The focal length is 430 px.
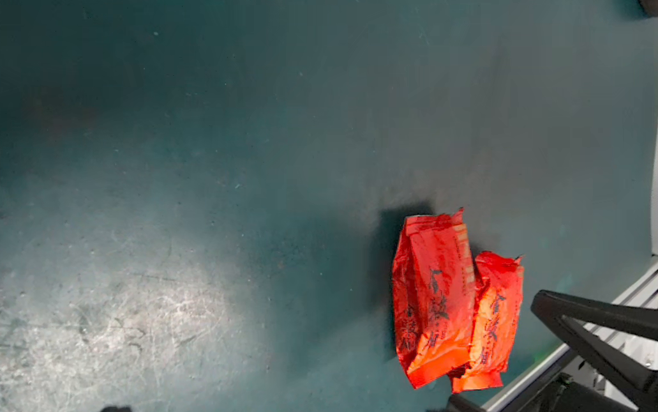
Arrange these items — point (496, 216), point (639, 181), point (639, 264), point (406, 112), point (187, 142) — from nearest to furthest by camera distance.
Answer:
point (187, 142), point (406, 112), point (496, 216), point (639, 181), point (639, 264)

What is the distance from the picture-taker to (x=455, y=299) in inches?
10.81

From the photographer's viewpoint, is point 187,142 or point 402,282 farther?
point 402,282

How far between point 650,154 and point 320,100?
47.6 centimetres

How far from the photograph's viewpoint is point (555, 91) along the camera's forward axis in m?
0.371

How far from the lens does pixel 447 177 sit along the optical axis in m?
0.296

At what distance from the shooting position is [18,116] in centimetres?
13.6

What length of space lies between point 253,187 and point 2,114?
0.337 feet

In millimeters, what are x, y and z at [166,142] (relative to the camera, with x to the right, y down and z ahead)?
(-68, -25, 171)

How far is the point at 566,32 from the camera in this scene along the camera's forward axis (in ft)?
1.208

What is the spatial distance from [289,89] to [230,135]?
3.8 cm

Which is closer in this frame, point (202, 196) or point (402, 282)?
point (202, 196)

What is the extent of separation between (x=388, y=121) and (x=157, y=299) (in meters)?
0.155

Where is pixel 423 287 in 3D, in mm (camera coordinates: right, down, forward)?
(54, 44, 262)

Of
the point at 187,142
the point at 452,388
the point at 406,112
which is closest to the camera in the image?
the point at 187,142

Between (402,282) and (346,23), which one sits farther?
(402,282)

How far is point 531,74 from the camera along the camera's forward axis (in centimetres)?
34.3

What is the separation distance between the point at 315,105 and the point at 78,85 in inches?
4.34

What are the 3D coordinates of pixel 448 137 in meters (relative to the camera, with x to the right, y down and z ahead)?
(0.076, -0.043, 0.291)

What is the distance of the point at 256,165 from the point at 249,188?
0.036ft

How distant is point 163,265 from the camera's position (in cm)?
17.8

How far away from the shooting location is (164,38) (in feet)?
0.539

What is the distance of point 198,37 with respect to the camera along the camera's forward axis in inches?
6.80
